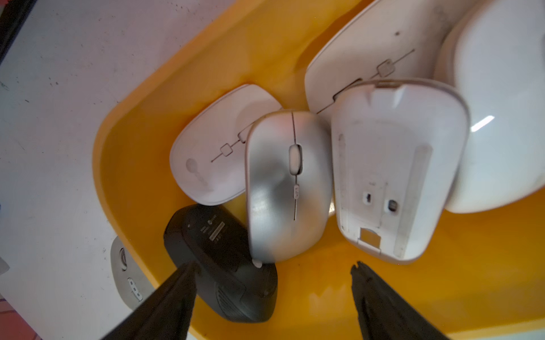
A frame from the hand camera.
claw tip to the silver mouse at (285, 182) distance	1.9 in
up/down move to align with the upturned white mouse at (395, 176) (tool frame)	up: 1.7 in
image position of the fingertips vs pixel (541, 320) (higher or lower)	higher
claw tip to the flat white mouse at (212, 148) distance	3.2 in
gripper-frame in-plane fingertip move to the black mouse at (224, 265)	left: 1.3 in and down: 0.9 in
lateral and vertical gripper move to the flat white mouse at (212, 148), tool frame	left: 1.6 in and up: 1.6 in
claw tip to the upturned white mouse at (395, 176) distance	3.0 in
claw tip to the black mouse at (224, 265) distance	1.8 in
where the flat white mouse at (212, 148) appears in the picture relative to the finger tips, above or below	above
